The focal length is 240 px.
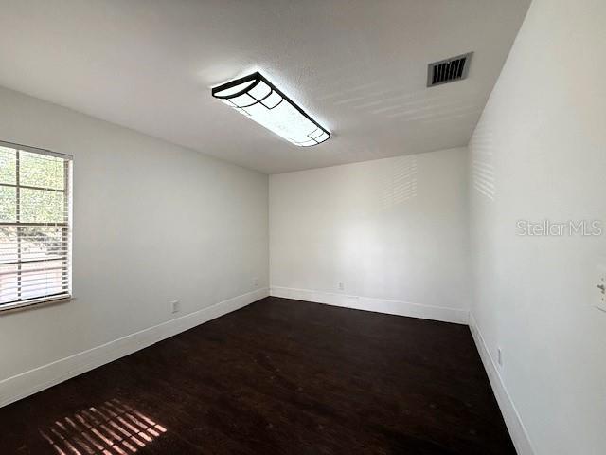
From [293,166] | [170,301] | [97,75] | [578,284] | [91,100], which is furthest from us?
[293,166]

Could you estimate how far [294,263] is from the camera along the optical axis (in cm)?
471

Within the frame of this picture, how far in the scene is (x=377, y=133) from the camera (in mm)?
2820

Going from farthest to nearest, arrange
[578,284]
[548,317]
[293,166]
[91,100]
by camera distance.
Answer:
[293,166]
[91,100]
[548,317]
[578,284]

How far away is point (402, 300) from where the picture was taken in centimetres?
373

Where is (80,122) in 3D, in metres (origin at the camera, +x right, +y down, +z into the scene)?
(-2.12, -1.00, 2.32)

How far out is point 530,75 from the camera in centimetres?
125

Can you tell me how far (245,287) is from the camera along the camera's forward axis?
4312 mm

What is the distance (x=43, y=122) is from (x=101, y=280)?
1.49 metres

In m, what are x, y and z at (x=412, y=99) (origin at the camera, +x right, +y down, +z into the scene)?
(0.94, -1.10, 2.08)

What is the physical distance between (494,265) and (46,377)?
12.8 ft

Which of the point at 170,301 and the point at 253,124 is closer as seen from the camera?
the point at 253,124

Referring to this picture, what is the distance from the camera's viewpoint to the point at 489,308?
86.5 inches

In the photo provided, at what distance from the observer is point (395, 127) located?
2.67 metres

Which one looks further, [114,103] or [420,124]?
[420,124]

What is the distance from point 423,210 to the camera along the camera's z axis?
3.62 meters

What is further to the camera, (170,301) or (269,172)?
(269,172)

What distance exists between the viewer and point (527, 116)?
1.28m

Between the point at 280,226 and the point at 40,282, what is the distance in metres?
3.35

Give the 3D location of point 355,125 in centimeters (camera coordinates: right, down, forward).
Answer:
(56, -109, 261)

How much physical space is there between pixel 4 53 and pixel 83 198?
1.17 m

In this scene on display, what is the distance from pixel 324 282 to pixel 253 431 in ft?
9.46

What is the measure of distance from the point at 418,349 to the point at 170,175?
363 centimetres
